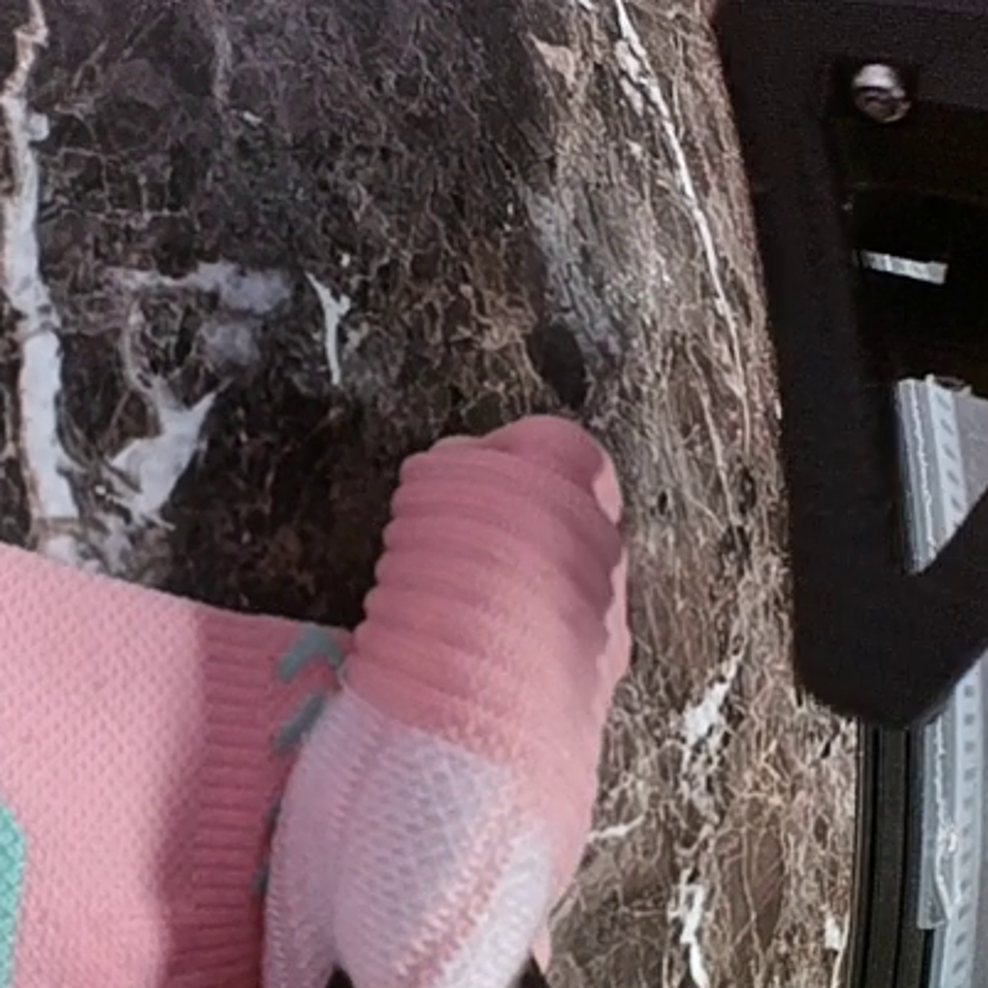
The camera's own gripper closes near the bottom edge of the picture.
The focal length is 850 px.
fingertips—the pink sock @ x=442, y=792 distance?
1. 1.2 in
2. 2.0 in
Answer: 1.
